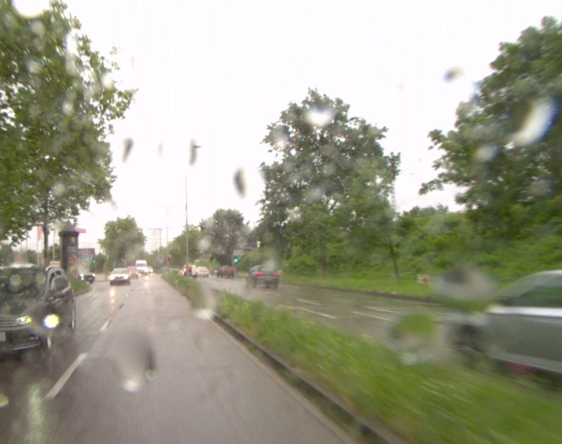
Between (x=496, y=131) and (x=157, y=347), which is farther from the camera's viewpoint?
(x=496, y=131)

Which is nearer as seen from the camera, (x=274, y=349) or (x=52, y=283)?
(x=274, y=349)

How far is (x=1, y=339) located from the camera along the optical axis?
21.8ft

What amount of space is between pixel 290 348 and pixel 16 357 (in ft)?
14.8

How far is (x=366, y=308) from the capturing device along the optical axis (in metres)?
19.7

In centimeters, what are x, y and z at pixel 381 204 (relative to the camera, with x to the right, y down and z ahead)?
(613, -105, 3569)

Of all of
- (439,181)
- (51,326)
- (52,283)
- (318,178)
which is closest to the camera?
(51,326)

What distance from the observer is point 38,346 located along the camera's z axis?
7084mm

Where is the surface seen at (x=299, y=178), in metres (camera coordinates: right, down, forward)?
(1.10, -4.53, 53.15)

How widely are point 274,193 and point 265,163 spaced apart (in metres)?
3.90

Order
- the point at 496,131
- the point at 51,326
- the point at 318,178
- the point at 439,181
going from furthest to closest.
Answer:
the point at 318,178 → the point at 439,181 → the point at 496,131 → the point at 51,326

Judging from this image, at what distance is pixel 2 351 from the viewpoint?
6684mm

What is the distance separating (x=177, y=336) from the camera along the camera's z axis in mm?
10572

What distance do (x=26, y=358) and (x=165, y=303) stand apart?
12594 mm

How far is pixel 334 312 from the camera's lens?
17.4m

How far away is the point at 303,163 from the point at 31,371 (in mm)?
50287

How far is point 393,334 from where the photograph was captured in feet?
39.8

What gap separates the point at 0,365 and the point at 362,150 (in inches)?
2101

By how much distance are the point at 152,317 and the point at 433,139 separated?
3170 centimetres

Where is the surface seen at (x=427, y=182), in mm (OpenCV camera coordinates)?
(9819, -2716, 39519)

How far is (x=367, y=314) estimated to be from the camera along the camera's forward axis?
17161 mm

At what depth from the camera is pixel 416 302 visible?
2488 centimetres

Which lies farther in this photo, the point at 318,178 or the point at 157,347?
the point at 318,178
